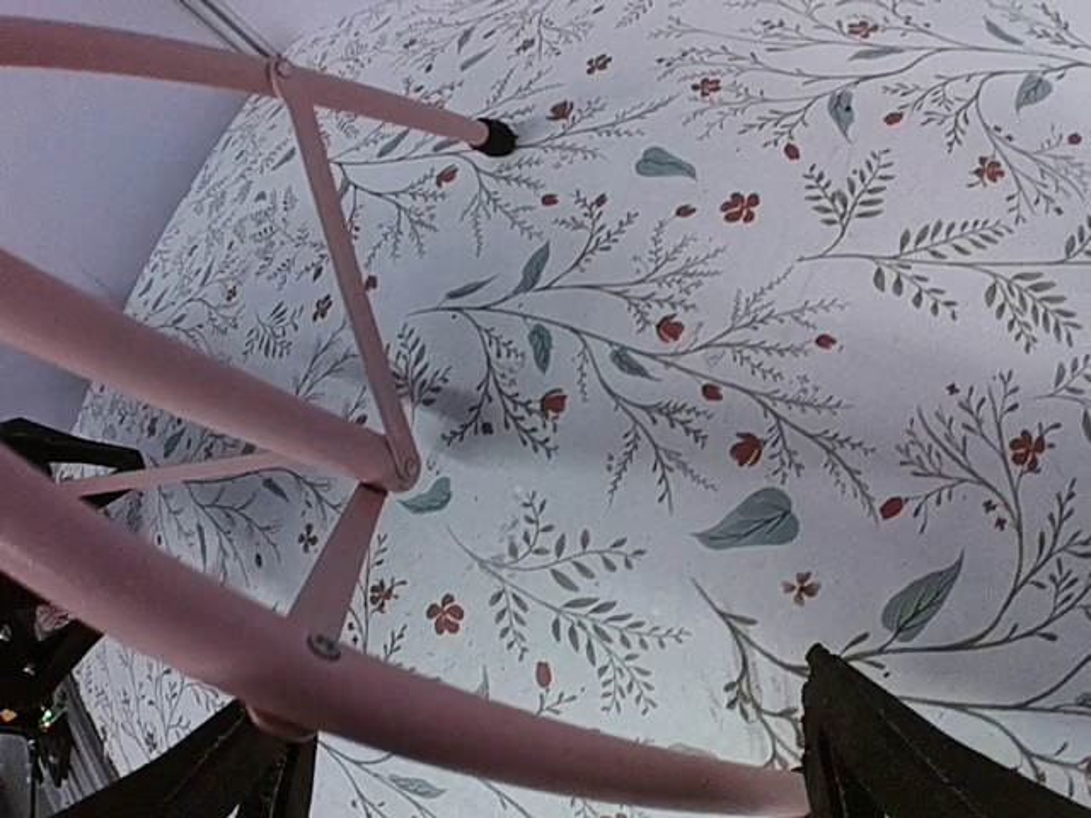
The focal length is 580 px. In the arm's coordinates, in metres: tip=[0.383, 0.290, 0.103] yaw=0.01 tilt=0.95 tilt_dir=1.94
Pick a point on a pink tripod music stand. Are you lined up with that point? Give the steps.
Pink tripod music stand: at (304, 685)
Spot straight below the gripper: (555, 702)
Offset right in the image ≈ -0.012 m
Offset up in the image ≈ 0.004 m
Image right, in the arm's axes = (cos(yaw), sin(yaw)) = (cos(0.01), sin(0.01)) = (1.000, 0.010)
Image up, in the arm's axes = (-sin(yaw), cos(yaw)) = (-0.010, 1.000)
Move = offset right * image right + offset up * image up = -0.012 * (1.000, 0.010) + 0.004 * (-0.010, 1.000) = (-0.012, 0.004) m
Goal = tip + move = (0.383, 0.290) + (-0.012, 0.004) = (0.371, 0.294) m
Distance to move = sqrt((-0.012)^2 + 0.004^2) = 0.013 m
Lined up (within 0.02 m)? 0.013 < 0.02, so yes
